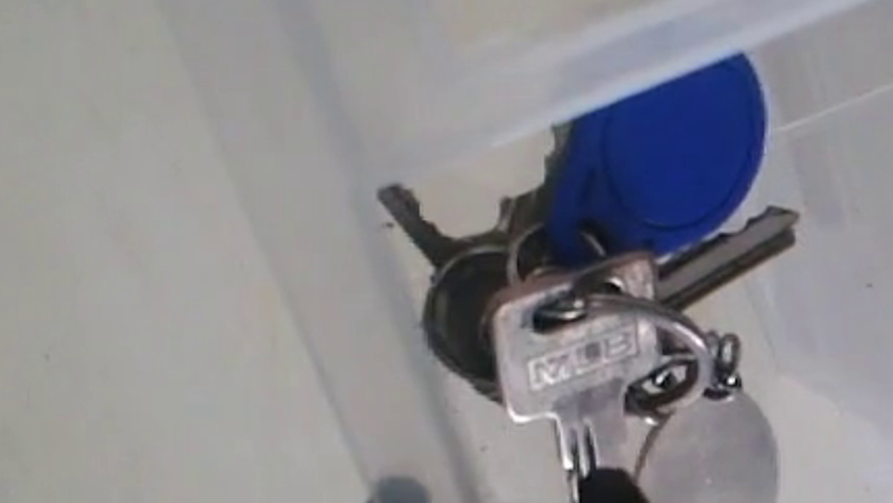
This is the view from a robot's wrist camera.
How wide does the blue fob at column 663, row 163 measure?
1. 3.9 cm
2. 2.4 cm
2
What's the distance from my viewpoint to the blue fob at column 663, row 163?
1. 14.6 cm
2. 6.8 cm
1
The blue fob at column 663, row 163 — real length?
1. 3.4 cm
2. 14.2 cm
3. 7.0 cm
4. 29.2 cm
1
